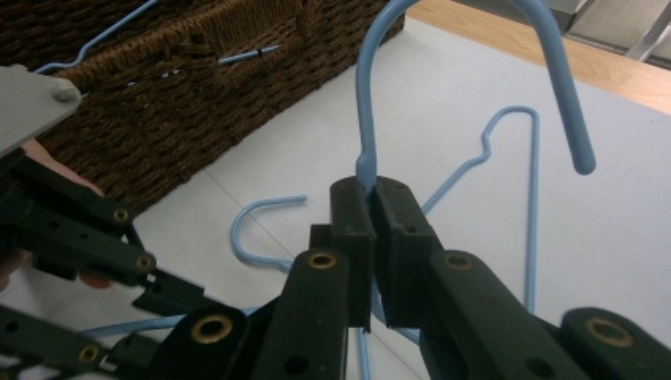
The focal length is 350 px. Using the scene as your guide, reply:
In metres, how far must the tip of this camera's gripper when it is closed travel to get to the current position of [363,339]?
0.12

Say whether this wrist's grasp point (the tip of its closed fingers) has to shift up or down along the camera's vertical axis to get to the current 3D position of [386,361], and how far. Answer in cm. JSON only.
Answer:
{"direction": "down", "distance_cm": 9.1}

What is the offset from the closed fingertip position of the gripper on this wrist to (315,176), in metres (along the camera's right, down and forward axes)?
(-0.024, -0.017, 0.163)

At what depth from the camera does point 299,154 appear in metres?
0.29

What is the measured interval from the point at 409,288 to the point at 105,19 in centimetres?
48.0

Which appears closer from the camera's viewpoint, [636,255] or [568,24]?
[636,255]

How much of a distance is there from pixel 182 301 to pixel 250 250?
91mm

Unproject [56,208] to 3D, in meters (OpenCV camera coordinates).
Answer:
(-0.114, 0.008, 0.139)

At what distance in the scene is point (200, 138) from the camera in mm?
271

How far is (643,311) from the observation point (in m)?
0.20

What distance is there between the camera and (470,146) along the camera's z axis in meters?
0.28

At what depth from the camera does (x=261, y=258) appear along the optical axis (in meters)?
0.23

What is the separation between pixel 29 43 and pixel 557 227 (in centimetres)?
52.0

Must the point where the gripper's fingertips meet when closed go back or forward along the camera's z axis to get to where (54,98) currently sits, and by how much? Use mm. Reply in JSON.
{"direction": "back", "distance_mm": 18}

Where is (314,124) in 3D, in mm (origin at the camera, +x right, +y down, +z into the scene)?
(-19, -58, 309)

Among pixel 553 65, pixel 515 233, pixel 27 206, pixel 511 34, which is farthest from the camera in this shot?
pixel 511 34

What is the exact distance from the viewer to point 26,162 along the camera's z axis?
5.08 inches

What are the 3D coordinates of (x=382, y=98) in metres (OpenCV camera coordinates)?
(0.044, -0.085, 0.323)

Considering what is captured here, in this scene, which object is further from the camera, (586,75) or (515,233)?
(586,75)

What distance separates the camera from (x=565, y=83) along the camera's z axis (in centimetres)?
9.6

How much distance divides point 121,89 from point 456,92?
269 millimetres

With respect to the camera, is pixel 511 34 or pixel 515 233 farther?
pixel 511 34

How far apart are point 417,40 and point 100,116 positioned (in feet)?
1.01

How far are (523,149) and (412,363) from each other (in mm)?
188

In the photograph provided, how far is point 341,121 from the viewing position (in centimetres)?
30.9

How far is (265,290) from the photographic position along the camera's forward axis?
22.4cm

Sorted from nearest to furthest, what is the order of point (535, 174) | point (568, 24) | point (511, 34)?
point (535, 174)
point (511, 34)
point (568, 24)
